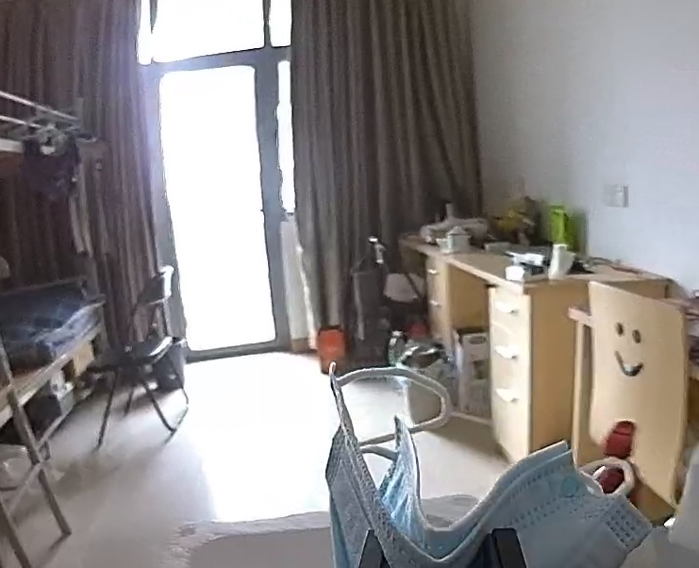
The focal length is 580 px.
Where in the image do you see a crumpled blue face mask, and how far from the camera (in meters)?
(434,532), 0.1 meters
